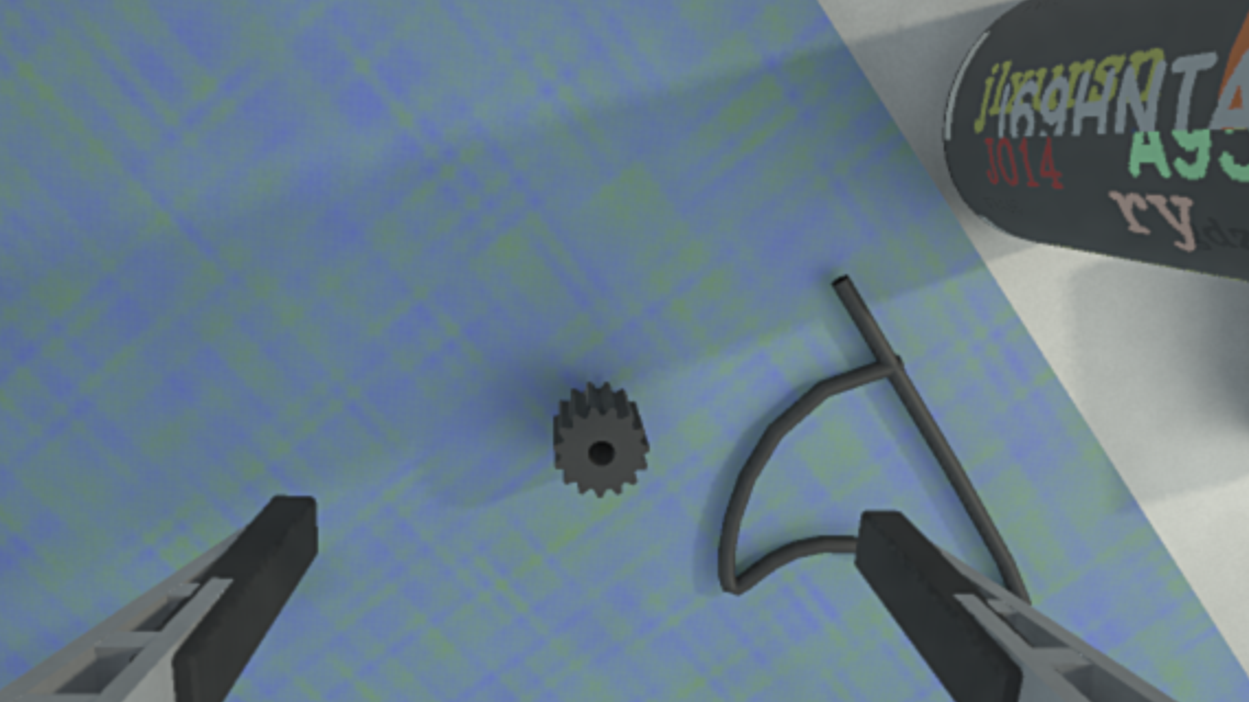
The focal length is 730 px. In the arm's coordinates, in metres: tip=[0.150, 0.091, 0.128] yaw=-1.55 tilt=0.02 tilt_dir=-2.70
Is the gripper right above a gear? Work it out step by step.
Gear: at (600, 426)
Spot straight below the gripper: (582, 437)
Error right in the image ≈ 0.003 m
Error up in the image ≈ 0.003 m
Image right, in the arm's axes = (cos(yaw), sin(yaw)) = (cos(-1.55), sin(-1.55)) = (0.021, -1.000)
Image up, in the arm's axes = (-sin(yaw), cos(yaw)) = (1.000, 0.021)
Move = error right × image right + error up × image up = 0.003 × (0.021, -1.000) + 0.003 × (1.000, 0.021) = (0.003, -0.003) m
Goal = tip + move = (0.150, 0.091) + (0.003, -0.003) = (0.153, 0.088) m
Length of the move = √(0.003² + (-0.003)²) = 0.004 m
Lined up (within 0.02 m)? 0.004 < 0.02, so yes
